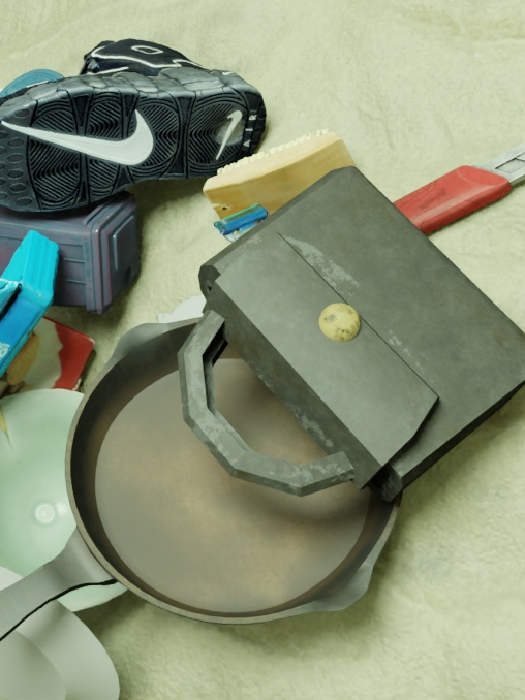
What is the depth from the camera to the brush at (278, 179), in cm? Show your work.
Edge pixels: (211, 205), (346, 147)
Real size across the view ~ 11.6 cm
Size in the image = sqrt((346 - 211)**2 + (205 - 147)**2) = 147 px
Focal length ~ 950 px
Depth = focal length * real size / size in the image = 950 * 11.6 / 147 = 75.0 cm
